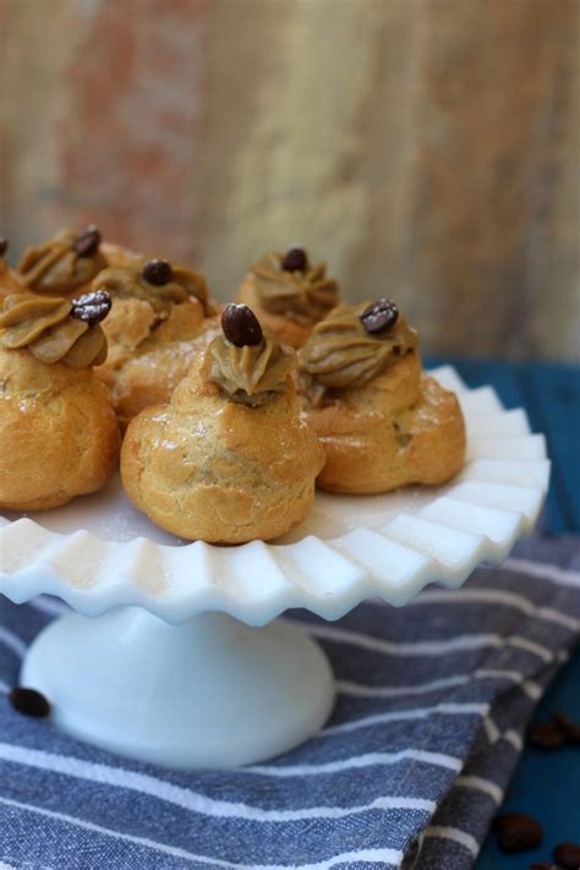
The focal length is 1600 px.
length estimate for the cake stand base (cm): 9
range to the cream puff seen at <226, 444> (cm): 42
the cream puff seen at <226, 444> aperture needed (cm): 5
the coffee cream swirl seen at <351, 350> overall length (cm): 4
